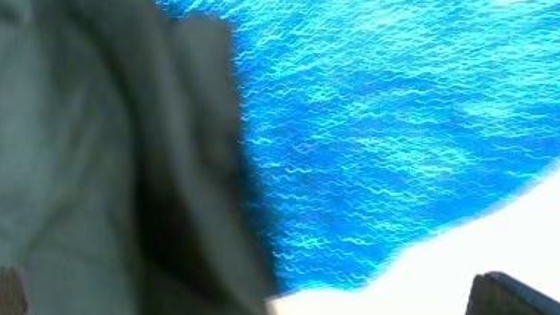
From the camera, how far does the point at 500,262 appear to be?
22.3 centimetres

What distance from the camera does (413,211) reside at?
0.727 ft

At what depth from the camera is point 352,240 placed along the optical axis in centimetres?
22.5

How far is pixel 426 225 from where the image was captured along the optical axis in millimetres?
222

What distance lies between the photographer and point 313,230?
22.5 cm

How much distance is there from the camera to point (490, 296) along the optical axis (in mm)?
93

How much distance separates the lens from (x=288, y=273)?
0.23 m

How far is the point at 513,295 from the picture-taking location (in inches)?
3.34
